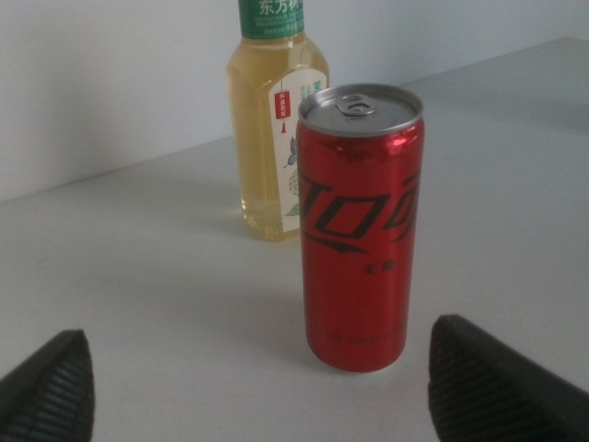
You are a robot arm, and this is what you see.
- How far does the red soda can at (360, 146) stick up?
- Roughly 5.8in
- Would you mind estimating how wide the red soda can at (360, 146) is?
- Roughly 2.0in
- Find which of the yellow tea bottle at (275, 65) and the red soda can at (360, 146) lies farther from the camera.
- The yellow tea bottle
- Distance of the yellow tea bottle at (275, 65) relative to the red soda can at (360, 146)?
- Roughly 5.9in
